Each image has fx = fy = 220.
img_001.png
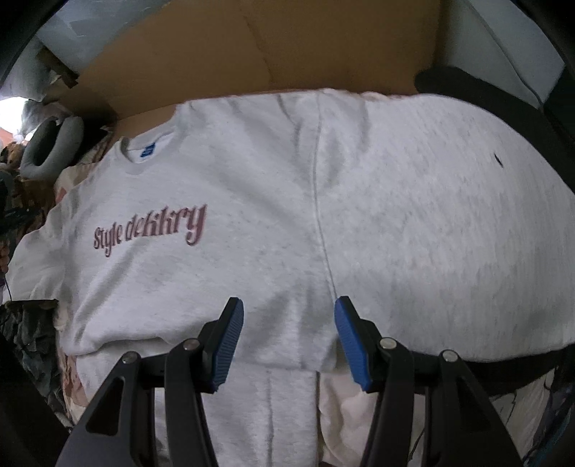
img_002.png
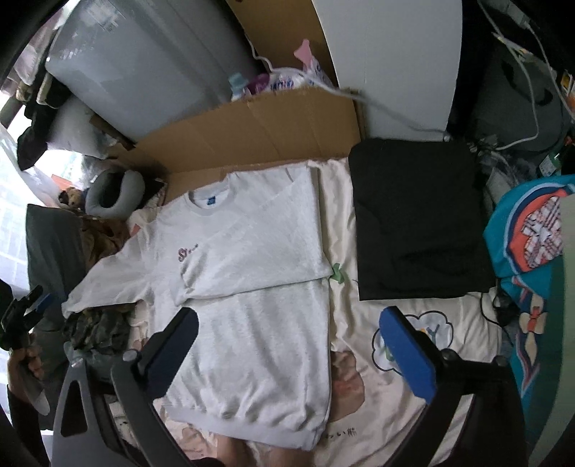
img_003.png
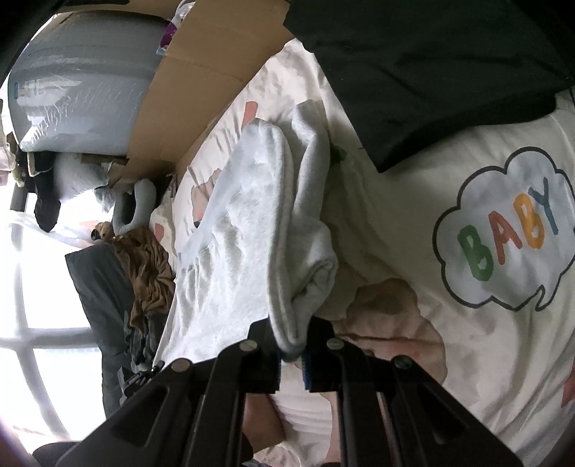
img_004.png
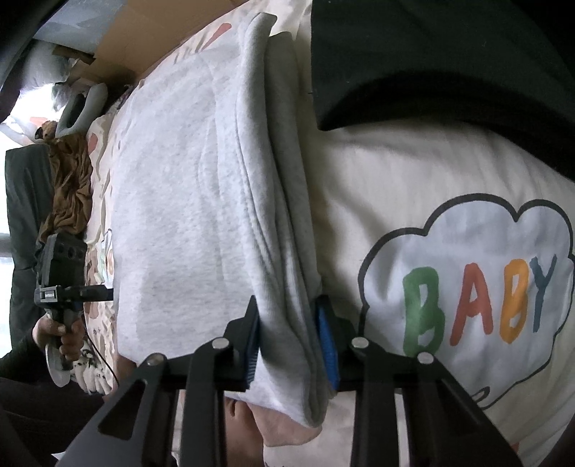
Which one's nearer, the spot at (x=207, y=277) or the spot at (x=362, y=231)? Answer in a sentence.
That would be the spot at (x=362, y=231).

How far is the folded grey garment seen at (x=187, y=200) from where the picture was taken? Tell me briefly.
Maybe 175 millimetres.

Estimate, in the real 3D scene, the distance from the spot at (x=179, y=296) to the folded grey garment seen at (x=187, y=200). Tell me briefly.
Roughly 86 millimetres.

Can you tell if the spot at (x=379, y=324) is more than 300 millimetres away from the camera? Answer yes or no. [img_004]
no

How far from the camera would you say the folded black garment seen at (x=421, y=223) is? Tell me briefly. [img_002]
Around 349 millimetres.

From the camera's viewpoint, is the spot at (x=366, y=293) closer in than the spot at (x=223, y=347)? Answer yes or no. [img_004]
no

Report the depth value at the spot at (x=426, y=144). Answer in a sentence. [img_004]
I'd say 91 millimetres.

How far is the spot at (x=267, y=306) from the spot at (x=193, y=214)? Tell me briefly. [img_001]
About 139 millimetres apart.

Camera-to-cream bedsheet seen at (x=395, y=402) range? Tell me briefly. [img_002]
About 324 millimetres.

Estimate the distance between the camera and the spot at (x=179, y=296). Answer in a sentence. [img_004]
Its depth is about 179 millimetres.

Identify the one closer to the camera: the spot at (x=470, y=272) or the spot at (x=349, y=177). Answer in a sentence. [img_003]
The closer one is the spot at (x=470, y=272).

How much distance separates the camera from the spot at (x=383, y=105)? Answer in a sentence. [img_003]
That's 135 millimetres.

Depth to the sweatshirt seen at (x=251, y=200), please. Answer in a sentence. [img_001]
It's roughly 222 millimetres from the lens.

